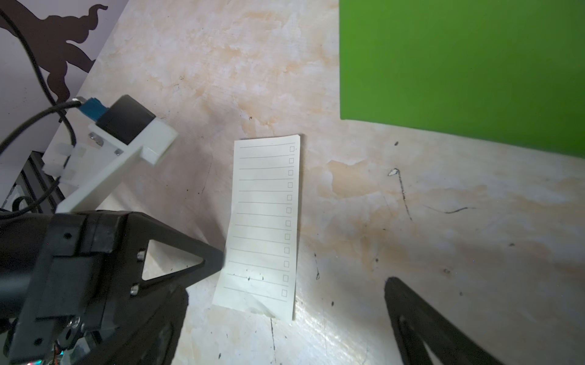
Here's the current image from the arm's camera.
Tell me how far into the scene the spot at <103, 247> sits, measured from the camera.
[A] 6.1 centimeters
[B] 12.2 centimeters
B
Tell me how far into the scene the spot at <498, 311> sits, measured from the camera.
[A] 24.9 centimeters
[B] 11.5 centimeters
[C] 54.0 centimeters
B
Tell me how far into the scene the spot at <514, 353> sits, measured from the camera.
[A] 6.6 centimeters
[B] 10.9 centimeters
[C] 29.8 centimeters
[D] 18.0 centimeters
B
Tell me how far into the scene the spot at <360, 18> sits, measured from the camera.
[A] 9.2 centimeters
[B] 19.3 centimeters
A
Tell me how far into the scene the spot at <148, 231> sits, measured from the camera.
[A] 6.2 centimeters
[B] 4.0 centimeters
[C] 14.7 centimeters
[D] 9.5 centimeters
C
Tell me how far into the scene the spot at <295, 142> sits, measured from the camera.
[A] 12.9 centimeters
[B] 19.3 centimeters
B
